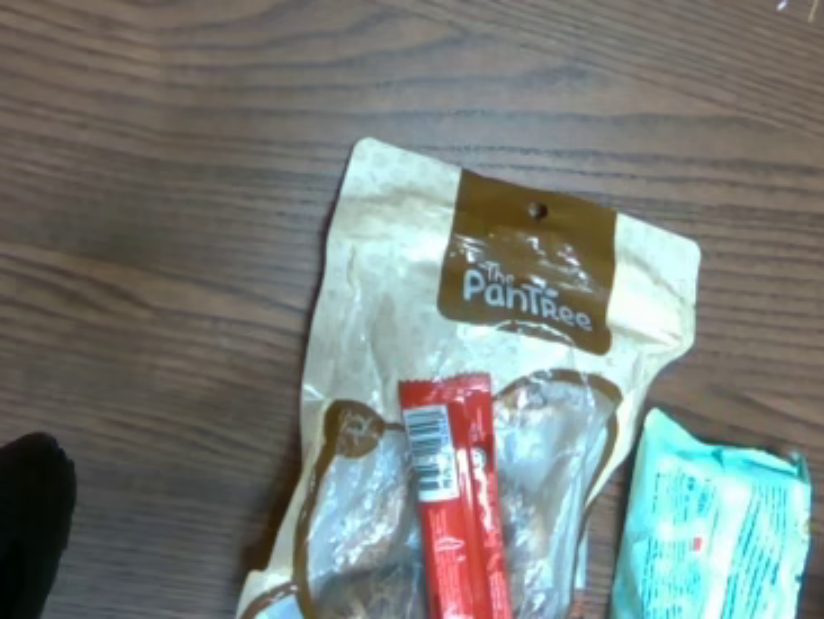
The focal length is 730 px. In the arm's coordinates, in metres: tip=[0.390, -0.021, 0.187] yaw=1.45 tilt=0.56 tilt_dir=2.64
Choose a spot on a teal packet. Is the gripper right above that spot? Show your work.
Teal packet: pixel (721, 498)
Where the gripper would land: (337, 339)
Error right in the picture ≈ 0.029 m
Error up in the picture ≈ 0.002 m
Picture right, in the arm's axes = (cos(yaw), sin(yaw)) = (cos(1.45), sin(1.45)) = (0.121, 0.993)
Picture up, in the arm's axes = (-sin(yaw), cos(yaw)) = (-0.993, 0.121)
Move = error right · picture right + error up · picture up = 0.029 · (0.121, 0.993) + 0.002 · (-0.993, 0.121) = (0.002, 0.029) m
New position = tip + move = (0.390, -0.021) + (0.002, 0.029) = (0.392, 0.008) m
Length of the move = √(0.002² + 0.029²) = 0.029 m
Lined up (within 0.02 m)? 0.029 ≥ 0.02, so no
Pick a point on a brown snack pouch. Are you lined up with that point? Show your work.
Brown snack pouch: pixel (496, 280)
Where the gripper would land: (337, 339)
Error right in the picture ≈ 0.058 m
Error up in the picture ≈ 0.022 m
Picture right, in the arm's axes = (cos(yaw), sin(yaw)) = (cos(1.45), sin(1.45)) = (0.121, 0.993)
Picture up, in the arm's axes = (-sin(yaw), cos(yaw)) = (-0.993, 0.121)
Move = error right · picture right + error up · picture up = 0.058 · (0.121, 0.993) + 0.022 · (-0.993, 0.121) = (-0.015, 0.060) m
New position = tip + move = (0.390, -0.021) + (-0.015, 0.060) = (0.375, 0.039) m
Length of the move = √((-0.015)² + 0.060²) = 0.062 m
Lined up (within 0.02 m)? 0.062 ≥ 0.02, so no
